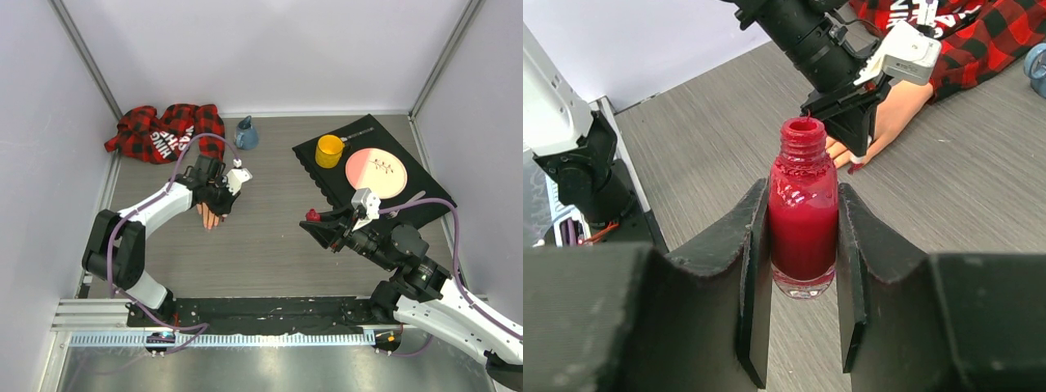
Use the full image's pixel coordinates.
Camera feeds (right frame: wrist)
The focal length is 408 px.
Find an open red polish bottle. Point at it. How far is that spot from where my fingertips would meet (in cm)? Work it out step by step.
Where the fingertips would meet: at (806, 191), depth ≈ 14.9 cm
Open red polish bottle: at (803, 226), depth ≈ 10.9 cm
Forward = object depth − fingertip depth = 10.9 − 14.9 = -4.0 cm
Right of the fingertips ≈ 0.0 cm
Down from the fingertips ≈ 0.5 cm
Total distance = √(forward² + right² + down²) = √((-4.0)² + 0.0² + 0.5²) = 4.0 cm
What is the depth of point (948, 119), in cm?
57.4
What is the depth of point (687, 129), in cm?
66.5
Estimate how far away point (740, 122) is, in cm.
65.1
